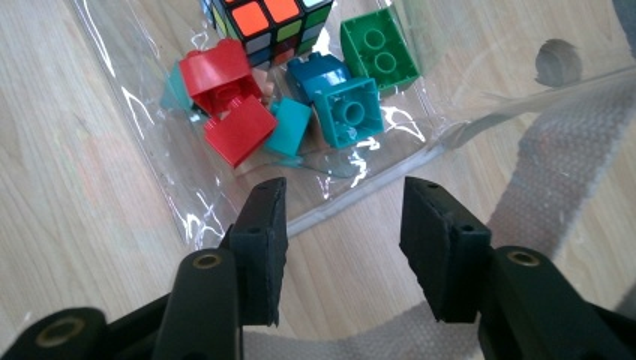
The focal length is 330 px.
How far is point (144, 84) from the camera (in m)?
0.20
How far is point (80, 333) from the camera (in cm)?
5.1
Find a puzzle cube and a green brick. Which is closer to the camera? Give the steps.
Puzzle cube: pixel (270, 21), depth: about 16.5 cm
Green brick: pixel (378, 47), depth: about 19.4 cm
Depths: 16.5 < 19.4
Closer to the camera: puzzle cube
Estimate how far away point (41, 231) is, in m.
0.19
